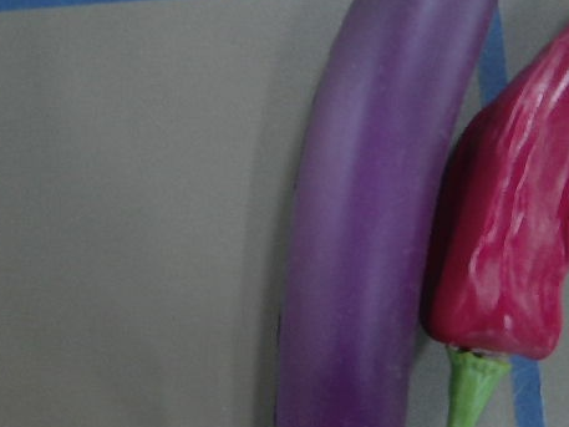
How far into the scene is the spot at pixel (4,406), counting from the camera? Roughly is fine.
Answer:
around 0.18 meters
What depth would a depth sensor at the camera report for the spot at pixel (284,199)? Roughly is fine.
Answer:
around 0.19 meters
Checking: how far is the spot at pixel (534,299) from my camera right now? Roughly is fine.
Answer:
around 0.15 meters
